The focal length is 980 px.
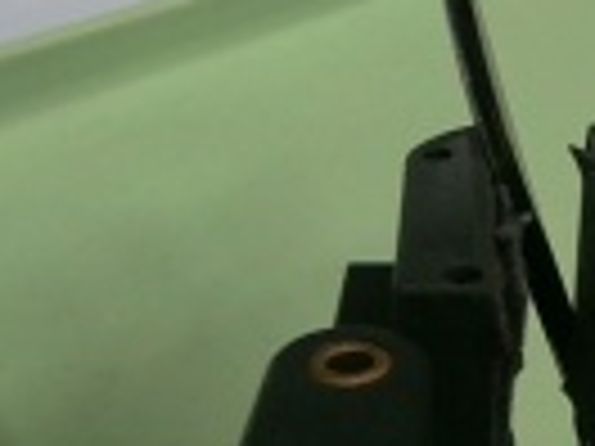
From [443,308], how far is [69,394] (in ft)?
0.305

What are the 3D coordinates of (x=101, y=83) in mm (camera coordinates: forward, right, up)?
(188, -35, 26)

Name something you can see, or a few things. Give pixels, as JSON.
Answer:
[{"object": "handle", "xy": [484, 92]}]

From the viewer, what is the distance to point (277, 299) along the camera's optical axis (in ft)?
0.571

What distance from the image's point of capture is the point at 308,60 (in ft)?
0.680

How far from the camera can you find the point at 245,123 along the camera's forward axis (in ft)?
0.635

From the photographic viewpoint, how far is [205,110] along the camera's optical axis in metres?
0.193

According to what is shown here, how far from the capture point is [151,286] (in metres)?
0.170

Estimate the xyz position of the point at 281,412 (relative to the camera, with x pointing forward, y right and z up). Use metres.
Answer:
(0.068, -0.001, -0.013)

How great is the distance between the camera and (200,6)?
0.638 feet

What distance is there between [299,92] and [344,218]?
31 mm

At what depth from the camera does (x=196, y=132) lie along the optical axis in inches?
7.46

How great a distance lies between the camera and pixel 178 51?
0.195 m
